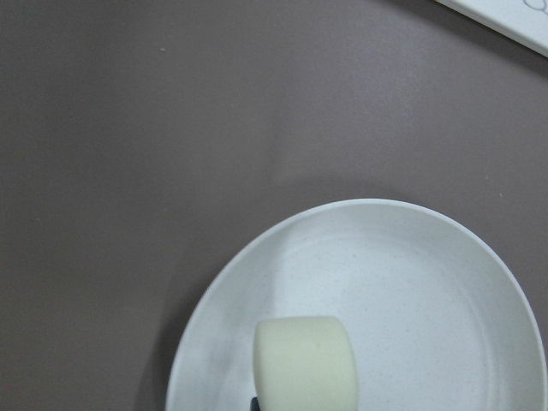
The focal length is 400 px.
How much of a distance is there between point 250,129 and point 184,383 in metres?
0.14

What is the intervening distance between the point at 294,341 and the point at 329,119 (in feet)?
0.47

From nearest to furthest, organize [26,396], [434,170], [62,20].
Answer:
[26,396] < [62,20] < [434,170]

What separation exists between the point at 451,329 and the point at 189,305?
15.1 cm

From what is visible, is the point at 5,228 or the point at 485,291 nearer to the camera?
the point at 5,228

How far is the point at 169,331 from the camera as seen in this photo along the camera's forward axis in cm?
20.6

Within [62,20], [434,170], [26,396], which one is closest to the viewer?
[26,396]

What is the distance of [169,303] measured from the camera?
207mm

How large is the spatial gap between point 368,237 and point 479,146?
0.10 metres

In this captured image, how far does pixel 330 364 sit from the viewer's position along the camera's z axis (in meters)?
0.13

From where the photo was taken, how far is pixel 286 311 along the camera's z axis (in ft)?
0.70

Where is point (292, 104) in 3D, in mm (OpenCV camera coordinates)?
(11, -60, 233)

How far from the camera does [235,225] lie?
219 millimetres

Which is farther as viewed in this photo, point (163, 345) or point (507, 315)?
point (507, 315)

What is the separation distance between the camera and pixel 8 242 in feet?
0.64

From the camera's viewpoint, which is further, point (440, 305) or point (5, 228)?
point (440, 305)

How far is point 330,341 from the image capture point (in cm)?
13.6

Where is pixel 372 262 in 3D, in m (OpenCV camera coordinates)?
(0.056, 0.031, 0.227)

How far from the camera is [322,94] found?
0.24m

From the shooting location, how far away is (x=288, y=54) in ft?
0.77

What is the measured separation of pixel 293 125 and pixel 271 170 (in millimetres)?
30

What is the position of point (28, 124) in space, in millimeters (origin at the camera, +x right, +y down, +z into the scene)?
(-126, -43, 204)
